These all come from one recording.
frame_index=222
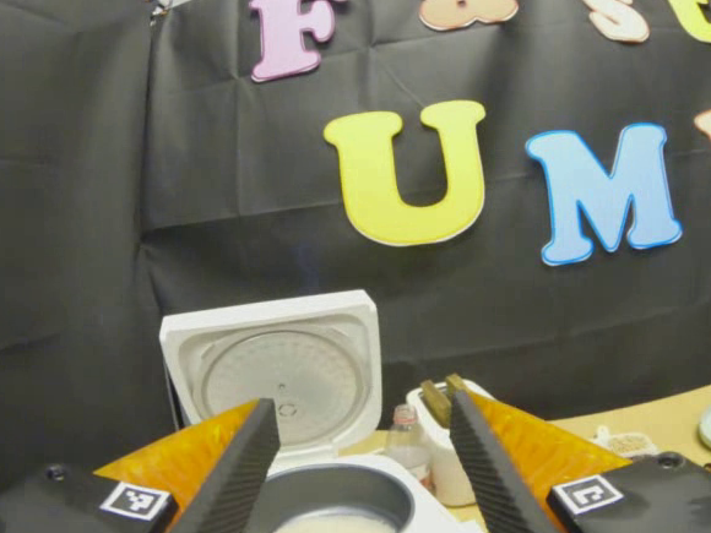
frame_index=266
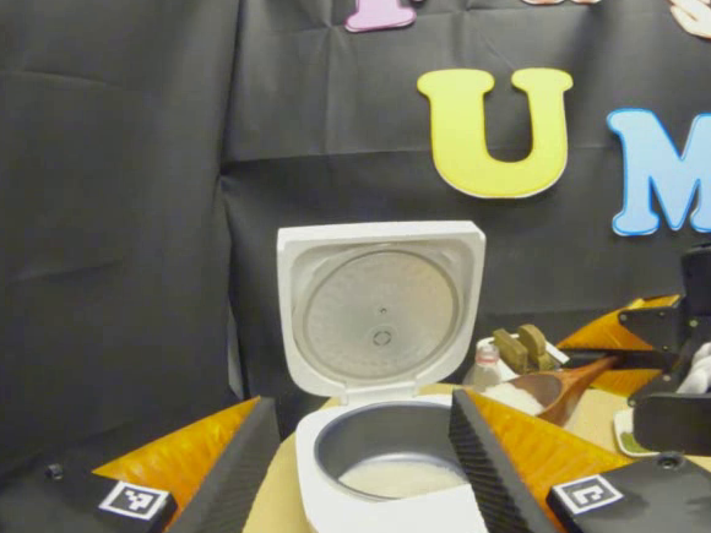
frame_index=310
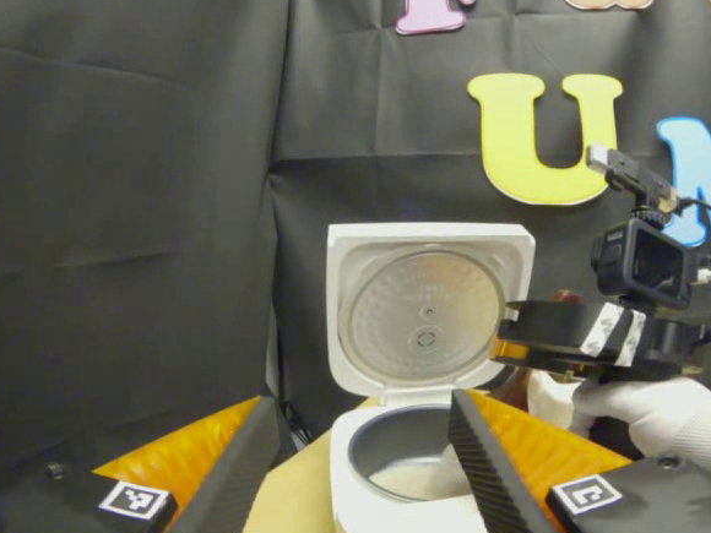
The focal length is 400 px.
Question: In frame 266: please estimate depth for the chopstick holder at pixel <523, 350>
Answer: Roughly 59.5 centimetres from the viewpoint.

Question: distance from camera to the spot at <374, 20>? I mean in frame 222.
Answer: Its depth is about 80.8 centimetres.

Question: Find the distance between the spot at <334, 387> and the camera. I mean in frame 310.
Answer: The depth is 107.4 centimetres.

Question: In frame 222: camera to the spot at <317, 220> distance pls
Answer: Its depth is about 85.8 centimetres.

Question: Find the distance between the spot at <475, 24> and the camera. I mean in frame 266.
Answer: Around 74.9 centimetres.

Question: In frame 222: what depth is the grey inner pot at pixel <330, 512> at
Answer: About 47.9 centimetres from the camera.

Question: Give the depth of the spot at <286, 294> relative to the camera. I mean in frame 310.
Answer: About 107.2 centimetres.

